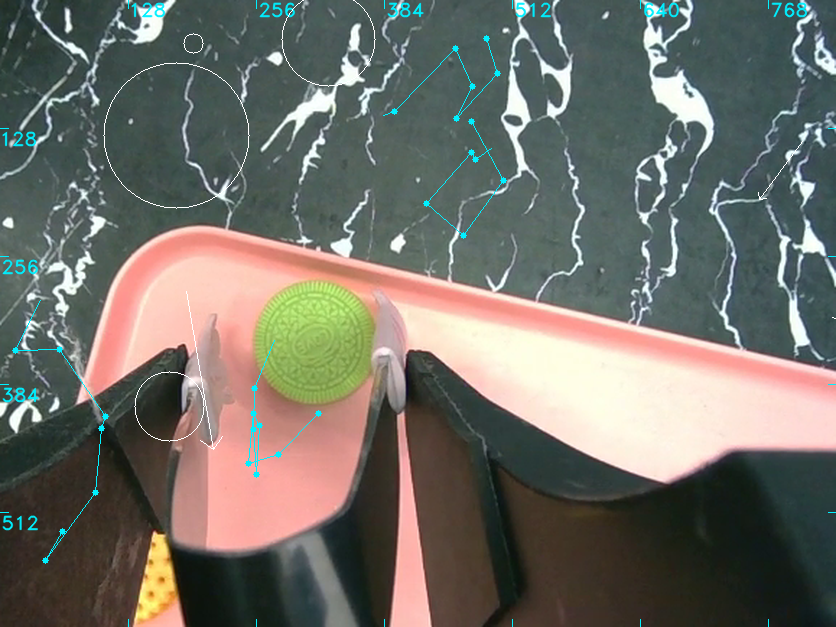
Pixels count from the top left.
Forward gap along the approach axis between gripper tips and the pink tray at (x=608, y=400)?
1.1 inches

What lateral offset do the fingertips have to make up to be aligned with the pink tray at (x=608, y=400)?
right 4.2 inches

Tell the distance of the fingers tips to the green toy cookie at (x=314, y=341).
3.0 inches

